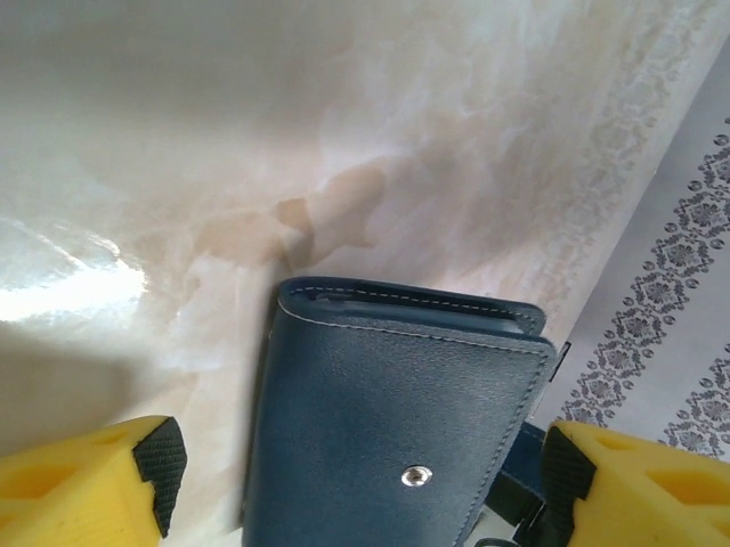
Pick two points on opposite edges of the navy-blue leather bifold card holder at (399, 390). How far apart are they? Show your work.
Real span ≈ 7.5 cm
Opposite edges: (258, 407), (512, 441)
Apparent span = √((512 - 258)² + (441 - 407)²) = 256 px
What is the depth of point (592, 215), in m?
0.377
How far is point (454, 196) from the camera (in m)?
0.166
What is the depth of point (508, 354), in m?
0.116
